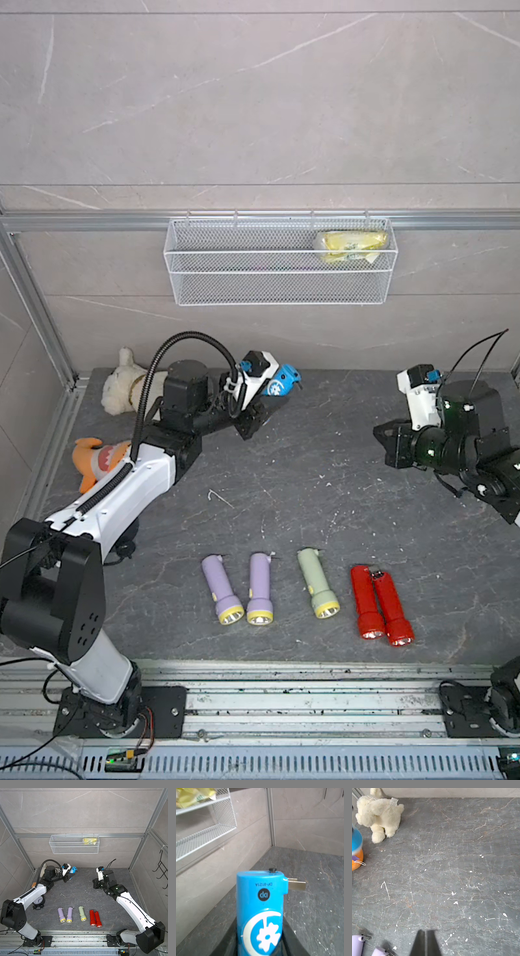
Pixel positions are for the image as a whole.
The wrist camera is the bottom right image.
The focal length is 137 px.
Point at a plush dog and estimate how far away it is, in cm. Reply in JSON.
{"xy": [378, 815], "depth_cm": 50.7}
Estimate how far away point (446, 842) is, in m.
0.45
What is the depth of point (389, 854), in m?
0.52
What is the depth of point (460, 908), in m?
0.34
